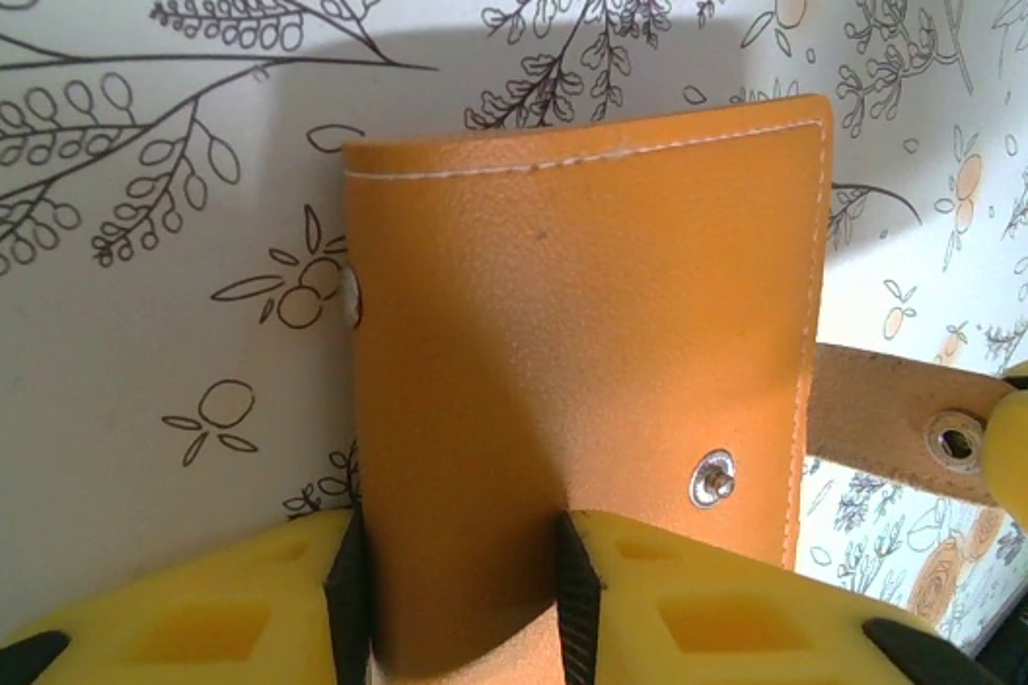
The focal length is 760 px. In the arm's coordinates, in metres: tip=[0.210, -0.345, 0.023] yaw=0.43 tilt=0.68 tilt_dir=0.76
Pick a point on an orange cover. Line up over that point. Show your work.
Orange cover: at (598, 325)
Going straight down, the gripper lands at: (463, 545)
Gap right in the picture: about 0.014 m
Gap up in the picture: about 0.028 m
Picture right, in the arm's axes = (cos(yaw), sin(yaw)) = (cos(0.43), sin(0.43)) = (0.909, 0.417)
Picture up, in the arm's axes = (-sin(yaw), cos(yaw)) = (-0.417, 0.909)
Move = gap right * picture right + gap up * picture up = 0.014 * (0.909, 0.417) + 0.028 * (-0.417, 0.909) = (0.001, 0.031) m
Target = tip + move = (0.210, -0.345) + (0.001, 0.031) = (0.211, -0.314) m
Length of the move = sqrt(0.001^2 + 0.031^2) = 0.031 m
Lined up already (within 0.02 m)? 0.031 >= 0.02, so no
